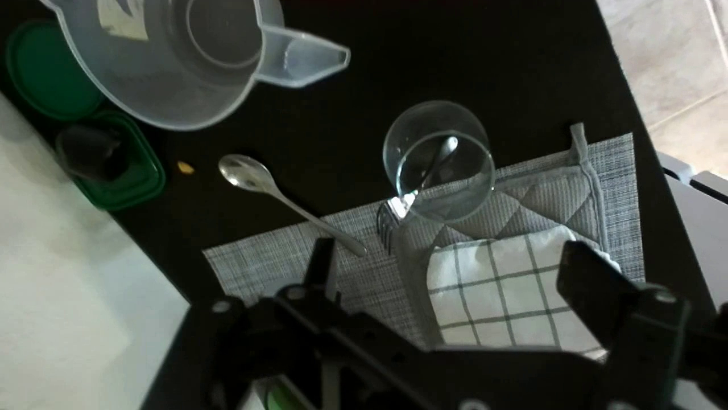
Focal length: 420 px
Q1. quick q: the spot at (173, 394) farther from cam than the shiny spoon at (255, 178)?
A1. no

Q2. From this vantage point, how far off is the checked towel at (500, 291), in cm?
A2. 39.2

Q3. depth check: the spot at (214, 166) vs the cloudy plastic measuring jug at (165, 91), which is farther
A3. spot at (214, 166)

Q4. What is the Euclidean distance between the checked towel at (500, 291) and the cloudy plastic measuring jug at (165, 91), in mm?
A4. 333

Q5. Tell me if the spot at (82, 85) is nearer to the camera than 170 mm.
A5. no

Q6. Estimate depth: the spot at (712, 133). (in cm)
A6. 107.4

